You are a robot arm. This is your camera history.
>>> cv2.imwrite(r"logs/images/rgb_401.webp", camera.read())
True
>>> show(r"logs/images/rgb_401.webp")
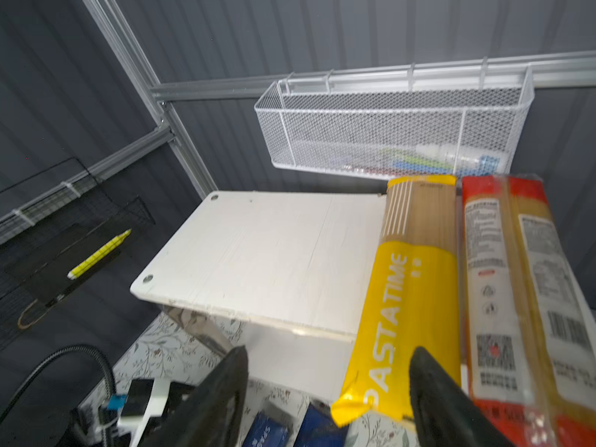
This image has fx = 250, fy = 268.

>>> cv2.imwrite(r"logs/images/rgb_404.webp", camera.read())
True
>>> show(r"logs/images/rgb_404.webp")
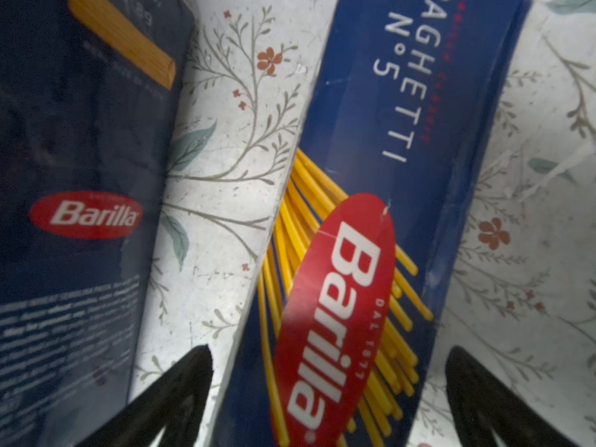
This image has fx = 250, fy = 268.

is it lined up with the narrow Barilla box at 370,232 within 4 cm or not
nope
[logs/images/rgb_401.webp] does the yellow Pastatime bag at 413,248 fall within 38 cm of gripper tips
yep
